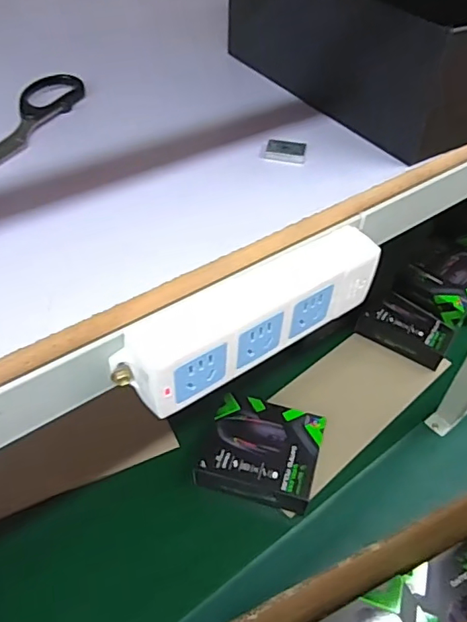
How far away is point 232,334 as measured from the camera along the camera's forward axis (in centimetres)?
28.5

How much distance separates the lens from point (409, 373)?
1.026 meters

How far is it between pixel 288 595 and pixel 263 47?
523 millimetres

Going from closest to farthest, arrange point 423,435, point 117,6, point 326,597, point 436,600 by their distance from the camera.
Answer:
point 326,597 → point 436,600 → point 117,6 → point 423,435

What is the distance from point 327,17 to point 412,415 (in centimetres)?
74.5

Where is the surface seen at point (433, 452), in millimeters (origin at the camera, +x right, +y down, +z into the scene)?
(350, 250, 875)

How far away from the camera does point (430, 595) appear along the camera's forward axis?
26.03 inches

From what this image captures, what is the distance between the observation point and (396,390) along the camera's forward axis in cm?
102.6

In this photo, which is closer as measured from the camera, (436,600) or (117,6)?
(436,600)

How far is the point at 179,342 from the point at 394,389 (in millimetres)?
845

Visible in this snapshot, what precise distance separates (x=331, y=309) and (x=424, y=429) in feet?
2.198

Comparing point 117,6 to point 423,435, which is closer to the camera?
point 117,6

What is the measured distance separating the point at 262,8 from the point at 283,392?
74.6cm

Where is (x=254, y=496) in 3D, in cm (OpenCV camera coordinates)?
(3.5, 29.3, 79.6)

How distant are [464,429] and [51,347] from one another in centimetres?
86.0

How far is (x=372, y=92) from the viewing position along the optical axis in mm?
369

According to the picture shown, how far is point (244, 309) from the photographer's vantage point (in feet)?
0.958

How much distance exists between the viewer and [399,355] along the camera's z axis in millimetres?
1034

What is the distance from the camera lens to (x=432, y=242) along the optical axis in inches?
43.19

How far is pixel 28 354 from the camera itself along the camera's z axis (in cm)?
24.5

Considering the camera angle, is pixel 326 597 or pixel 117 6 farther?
pixel 117 6

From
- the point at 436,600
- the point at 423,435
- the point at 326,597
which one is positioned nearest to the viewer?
the point at 326,597

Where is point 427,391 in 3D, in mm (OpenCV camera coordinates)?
(387, 164, 1001)
